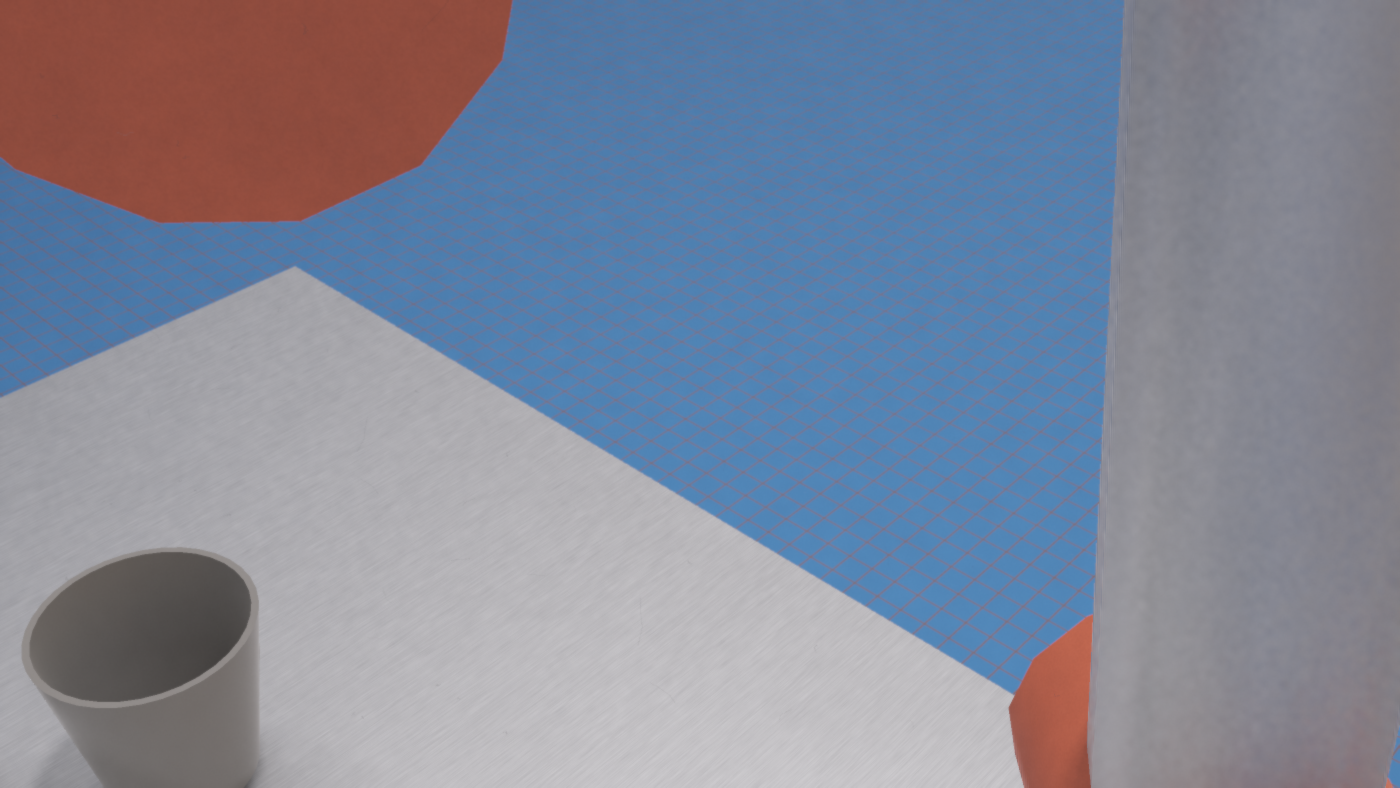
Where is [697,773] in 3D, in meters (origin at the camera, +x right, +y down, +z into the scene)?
(-0.001, 0.164, 0.646)

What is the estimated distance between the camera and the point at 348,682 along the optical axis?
689 mm

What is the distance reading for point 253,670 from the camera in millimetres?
611

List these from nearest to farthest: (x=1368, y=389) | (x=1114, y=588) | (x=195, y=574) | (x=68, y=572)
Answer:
(x=1368, y=389) → (x=1114, y=588) → (x=195, y=574) → (x=68, y=572)

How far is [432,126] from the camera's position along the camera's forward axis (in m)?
0.239

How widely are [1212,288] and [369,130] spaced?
6.63 inches

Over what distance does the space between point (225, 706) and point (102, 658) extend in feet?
0.260

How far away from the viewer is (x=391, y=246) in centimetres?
285.2

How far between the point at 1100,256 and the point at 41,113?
2.732m

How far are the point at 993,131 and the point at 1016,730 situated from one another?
2910 millimetres

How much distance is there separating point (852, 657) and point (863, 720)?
1.54 inches

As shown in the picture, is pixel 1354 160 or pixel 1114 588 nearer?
pixel 1354 160

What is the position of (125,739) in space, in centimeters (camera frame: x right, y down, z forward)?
(-22.3, 13.4, 57.9)

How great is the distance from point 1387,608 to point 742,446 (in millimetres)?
2003

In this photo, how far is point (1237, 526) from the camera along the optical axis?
32.7cm

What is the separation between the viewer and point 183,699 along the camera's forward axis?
1.884 feet

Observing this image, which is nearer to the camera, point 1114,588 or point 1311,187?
point 1311,187

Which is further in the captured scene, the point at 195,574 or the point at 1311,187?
the point at 195,574

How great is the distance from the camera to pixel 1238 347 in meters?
0.302

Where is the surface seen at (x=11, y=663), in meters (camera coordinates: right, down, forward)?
(-0.323, 0.126, 0.699)

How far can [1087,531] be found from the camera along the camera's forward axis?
7.136ft

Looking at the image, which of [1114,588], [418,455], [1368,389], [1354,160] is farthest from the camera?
[418,455]

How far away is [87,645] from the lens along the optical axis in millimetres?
631
